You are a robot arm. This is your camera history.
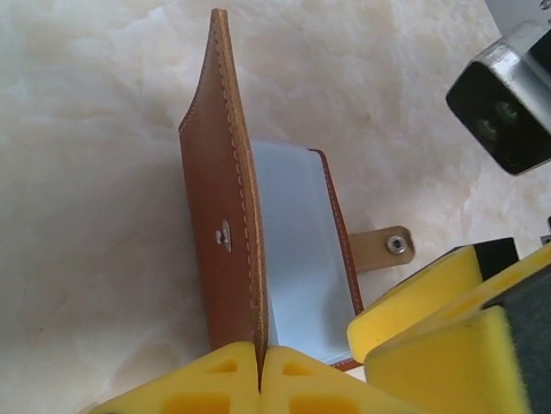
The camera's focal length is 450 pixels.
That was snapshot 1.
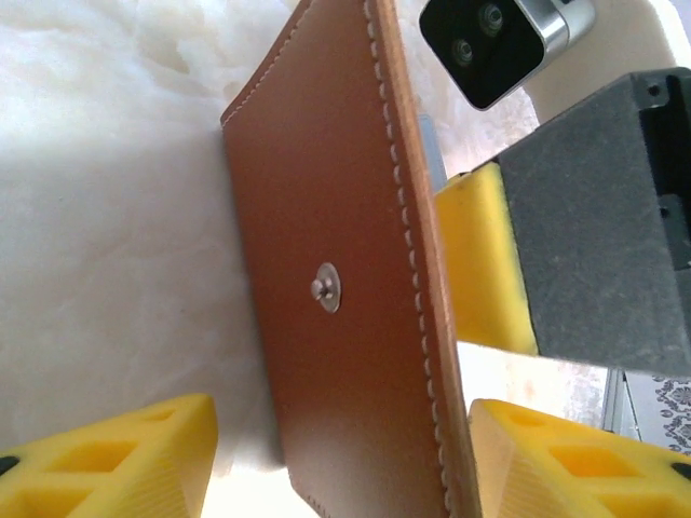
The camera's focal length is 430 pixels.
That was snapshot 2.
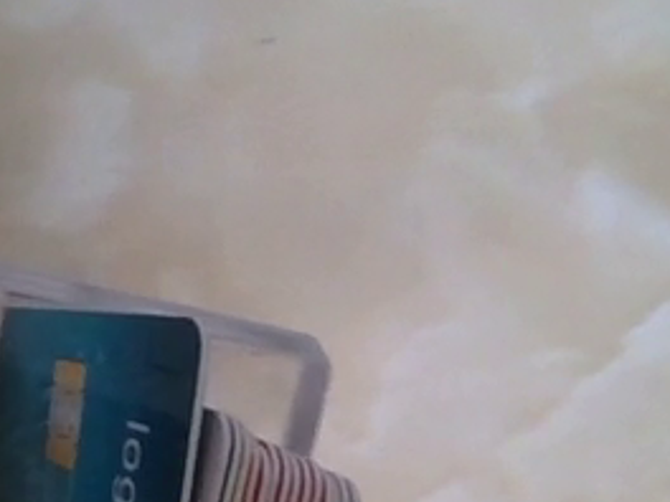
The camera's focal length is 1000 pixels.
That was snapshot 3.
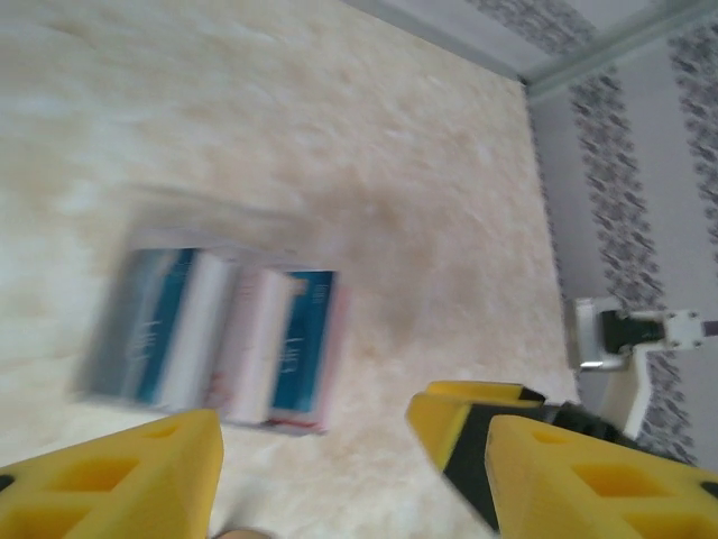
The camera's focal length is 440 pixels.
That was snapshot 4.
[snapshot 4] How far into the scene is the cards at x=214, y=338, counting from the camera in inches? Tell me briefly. Roughly 9.4 in.
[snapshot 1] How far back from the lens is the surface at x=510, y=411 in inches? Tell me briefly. Around 3.4 in.
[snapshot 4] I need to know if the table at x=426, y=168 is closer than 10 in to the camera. No.
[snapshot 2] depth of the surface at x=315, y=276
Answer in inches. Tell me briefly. Approximately 3.6 in.
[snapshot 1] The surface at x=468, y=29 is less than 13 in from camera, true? No.
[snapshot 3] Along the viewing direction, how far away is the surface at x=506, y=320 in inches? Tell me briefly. Looks like 6.6 in.
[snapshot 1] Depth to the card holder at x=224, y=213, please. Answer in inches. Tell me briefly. 4.7 in from the camera.
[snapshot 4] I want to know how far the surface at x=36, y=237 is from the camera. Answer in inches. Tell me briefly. 9.5 in.
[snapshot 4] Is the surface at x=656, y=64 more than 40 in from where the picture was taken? No.
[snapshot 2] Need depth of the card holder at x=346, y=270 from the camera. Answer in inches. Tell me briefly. Somewhere near 3.2 in.
